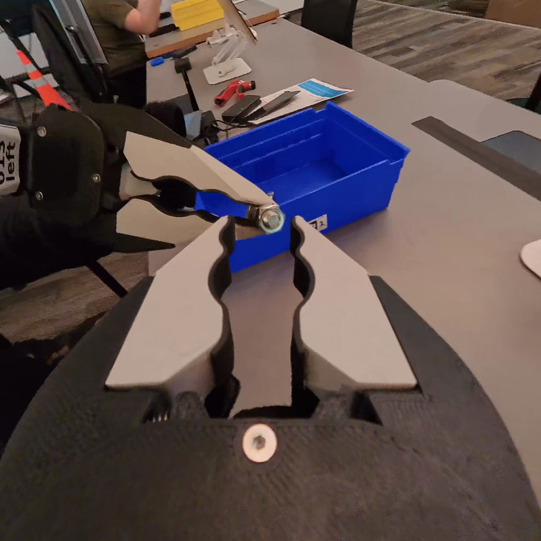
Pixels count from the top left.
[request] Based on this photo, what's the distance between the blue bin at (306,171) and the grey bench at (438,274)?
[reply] 30.0 cm.
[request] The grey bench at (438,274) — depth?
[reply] 36.6 cm.
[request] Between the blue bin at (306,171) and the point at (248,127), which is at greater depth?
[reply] The point at (248,127).
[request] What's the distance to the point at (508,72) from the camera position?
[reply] 193.6 cm.
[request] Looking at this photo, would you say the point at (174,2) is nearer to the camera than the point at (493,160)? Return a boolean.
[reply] False
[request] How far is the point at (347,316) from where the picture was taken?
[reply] 8.1 cm.
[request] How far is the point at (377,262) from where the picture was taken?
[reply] 39.5 cm.
